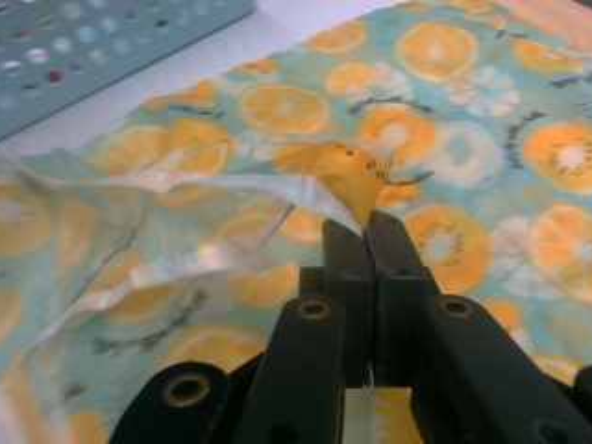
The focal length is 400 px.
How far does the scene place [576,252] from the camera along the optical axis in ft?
0.59

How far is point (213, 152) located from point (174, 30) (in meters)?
0.12

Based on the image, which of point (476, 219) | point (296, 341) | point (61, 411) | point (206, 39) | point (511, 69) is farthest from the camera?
point (206, 39)

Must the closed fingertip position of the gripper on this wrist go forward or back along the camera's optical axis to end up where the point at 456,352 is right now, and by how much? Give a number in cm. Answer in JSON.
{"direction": "back", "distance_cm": 5.1}

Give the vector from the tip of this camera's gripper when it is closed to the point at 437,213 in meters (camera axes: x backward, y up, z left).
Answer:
(-0.085, 0.011, -0.054)

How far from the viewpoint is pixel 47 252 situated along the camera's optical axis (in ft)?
0.65

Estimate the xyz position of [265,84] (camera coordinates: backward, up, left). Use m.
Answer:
(-0.256, 0.087, 0.019)

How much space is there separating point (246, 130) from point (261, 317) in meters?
0.12

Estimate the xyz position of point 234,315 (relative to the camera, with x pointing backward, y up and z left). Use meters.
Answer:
(-0.169, -0.039, 0.025)

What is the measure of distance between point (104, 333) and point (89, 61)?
0.590 ft

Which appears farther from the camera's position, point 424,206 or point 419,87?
point 419,87

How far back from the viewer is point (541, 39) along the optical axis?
0.817 ft

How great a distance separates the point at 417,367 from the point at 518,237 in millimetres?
138

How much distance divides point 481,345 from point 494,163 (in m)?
0.17

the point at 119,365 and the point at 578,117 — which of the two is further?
the point at 578,117

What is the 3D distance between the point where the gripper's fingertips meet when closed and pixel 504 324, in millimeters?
97

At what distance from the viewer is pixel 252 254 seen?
18.1 cm

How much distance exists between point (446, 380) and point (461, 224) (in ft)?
0.48

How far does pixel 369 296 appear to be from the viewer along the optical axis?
82 millimetres

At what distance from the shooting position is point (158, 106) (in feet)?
0.80

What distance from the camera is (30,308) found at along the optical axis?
0.614 ft

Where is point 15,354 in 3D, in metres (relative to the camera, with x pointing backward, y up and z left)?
(-0.182, -0.058, 0.121)

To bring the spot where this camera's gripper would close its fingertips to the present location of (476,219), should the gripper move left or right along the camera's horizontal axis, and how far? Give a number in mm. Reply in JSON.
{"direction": "right", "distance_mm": 73}

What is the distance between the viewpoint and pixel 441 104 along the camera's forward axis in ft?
0.77

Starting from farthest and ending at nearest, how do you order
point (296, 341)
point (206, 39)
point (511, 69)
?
point (206, 39)
point (511, 69)
point (296, 341)

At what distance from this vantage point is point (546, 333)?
16.1cm

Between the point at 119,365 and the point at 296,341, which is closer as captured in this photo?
the point at 296,341
